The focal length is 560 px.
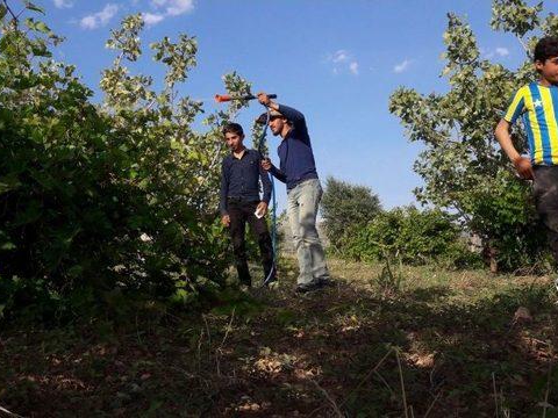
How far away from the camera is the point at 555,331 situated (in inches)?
134

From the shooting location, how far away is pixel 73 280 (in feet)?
12.4

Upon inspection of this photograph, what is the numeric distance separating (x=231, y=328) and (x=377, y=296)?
4.96 ft

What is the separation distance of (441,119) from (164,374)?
1182 cm

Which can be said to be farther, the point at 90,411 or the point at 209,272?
the point at 209,272

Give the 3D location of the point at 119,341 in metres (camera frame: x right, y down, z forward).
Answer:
(-1.00, 0.84, 3.48)

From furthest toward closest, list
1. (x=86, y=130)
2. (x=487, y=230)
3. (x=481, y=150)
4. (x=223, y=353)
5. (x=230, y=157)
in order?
1. (x=481, y=150)
2. (x=487, y=230)
3. (x=230, y=157)
4. (x=86, y=130)
5. (x=223, y=353)

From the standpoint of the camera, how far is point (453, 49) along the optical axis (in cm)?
1265

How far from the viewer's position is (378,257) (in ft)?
53.9

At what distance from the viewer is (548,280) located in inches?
284

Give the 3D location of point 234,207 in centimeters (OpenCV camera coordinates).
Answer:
(-53, -2, 655)

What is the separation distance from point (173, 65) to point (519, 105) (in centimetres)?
1174

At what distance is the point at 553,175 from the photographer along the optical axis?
15.0 feet

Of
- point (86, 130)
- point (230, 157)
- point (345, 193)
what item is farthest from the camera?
point (345, 193)

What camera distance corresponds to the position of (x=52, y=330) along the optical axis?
3604 millimetres

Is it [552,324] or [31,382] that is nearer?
[31,382]

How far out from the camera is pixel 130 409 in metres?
2.62

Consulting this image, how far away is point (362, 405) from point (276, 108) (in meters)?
3.58

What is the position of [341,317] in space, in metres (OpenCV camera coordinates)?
(0.44, 0.77, 3.96)

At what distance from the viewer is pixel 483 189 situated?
1188 cm

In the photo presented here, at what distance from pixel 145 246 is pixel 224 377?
1.49m

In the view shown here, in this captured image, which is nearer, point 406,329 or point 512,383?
point 512,383

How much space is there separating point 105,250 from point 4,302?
72 cm
